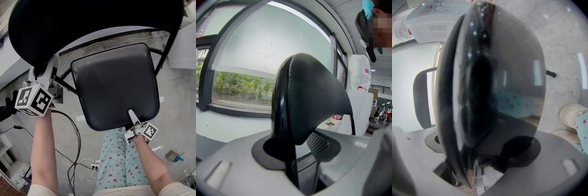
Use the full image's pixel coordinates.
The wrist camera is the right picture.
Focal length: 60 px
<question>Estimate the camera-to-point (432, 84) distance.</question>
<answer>552mm.</answer>
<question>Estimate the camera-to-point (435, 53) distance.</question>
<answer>492mm.</answer>
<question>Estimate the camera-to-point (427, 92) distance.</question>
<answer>535mm.</answer>
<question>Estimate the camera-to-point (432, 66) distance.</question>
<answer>507mm.</answer>
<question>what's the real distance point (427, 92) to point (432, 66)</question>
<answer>382mm.</answer>
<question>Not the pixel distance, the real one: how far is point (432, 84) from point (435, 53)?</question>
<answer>468mm.</answer>
